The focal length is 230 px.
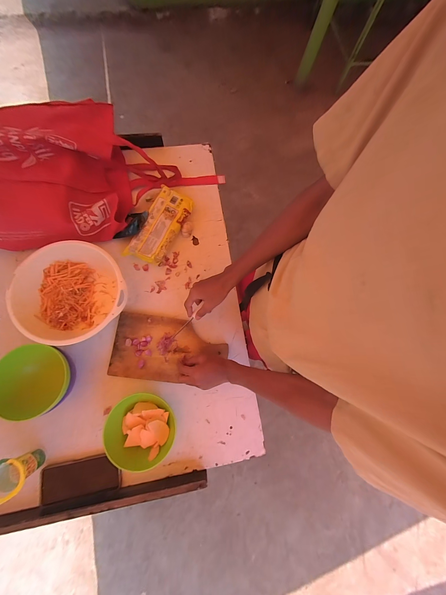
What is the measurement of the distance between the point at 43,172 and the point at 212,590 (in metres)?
1.884

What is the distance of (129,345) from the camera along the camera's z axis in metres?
0.581

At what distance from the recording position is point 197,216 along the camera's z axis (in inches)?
27.64

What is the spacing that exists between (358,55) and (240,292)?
97.33 inches

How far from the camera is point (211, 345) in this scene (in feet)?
2.006

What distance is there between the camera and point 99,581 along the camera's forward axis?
3.425ft

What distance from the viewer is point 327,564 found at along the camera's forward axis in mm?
1139

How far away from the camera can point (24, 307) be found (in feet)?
1.729

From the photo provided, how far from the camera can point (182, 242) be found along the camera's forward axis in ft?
2.214

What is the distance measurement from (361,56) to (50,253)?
2748mm

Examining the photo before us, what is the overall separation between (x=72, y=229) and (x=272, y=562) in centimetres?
173.7

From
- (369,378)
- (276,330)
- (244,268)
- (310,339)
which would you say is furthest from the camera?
(244,268)

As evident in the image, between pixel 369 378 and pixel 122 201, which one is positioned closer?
pixel 369 378

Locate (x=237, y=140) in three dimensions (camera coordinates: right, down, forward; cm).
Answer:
(10.7, -117.7, 169.3)

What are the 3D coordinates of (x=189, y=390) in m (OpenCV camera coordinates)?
(-0.087, 0.239, 0.583)

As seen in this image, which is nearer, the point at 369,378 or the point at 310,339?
the point at 369,378

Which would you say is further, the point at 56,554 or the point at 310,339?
the point at 56,554

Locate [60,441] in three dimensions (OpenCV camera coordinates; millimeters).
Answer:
(-381, 338, 529)

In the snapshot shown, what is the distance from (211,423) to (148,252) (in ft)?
1.564

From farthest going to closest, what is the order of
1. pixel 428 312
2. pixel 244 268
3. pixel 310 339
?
pixel 244 268
pixel 310 339
pixel 428 312

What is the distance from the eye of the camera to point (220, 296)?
0.507 m

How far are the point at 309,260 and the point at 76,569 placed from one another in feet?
5.669

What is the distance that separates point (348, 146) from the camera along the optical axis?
0.271 m
